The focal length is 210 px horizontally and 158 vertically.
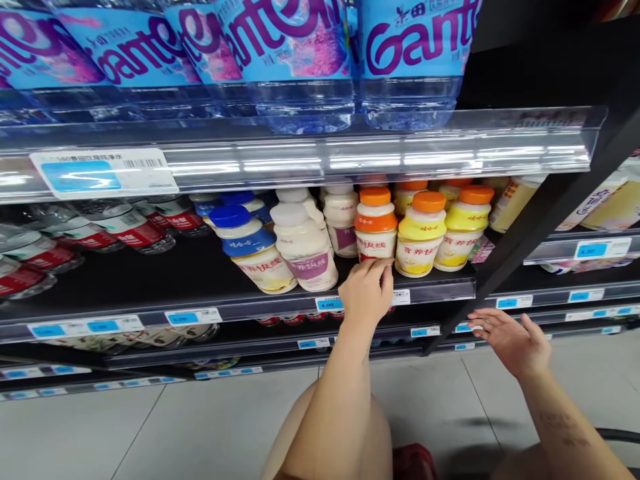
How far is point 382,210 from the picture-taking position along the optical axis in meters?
0.273

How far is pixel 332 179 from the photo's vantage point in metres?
0.168

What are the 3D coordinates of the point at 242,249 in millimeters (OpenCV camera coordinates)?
(-95, 15, 302)

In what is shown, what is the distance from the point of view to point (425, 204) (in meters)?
0.235

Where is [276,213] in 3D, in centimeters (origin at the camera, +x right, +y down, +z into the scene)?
(-4.6, -3.9, 25.9)

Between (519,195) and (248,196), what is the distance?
1.162ft

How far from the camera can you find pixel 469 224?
25.9cm

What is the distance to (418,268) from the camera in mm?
322

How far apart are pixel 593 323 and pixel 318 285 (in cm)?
128.7

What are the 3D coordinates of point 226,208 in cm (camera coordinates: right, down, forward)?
(-10.3, -4.8, 27.6)

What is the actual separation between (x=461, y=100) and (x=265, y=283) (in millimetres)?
443

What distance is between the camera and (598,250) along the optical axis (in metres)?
0.216

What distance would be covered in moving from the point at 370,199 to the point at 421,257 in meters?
0.138

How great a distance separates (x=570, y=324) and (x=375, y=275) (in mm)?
1111

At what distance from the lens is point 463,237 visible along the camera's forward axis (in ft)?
0.892

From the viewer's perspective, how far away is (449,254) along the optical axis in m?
0.308

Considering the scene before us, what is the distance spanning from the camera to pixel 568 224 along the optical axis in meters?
0.220
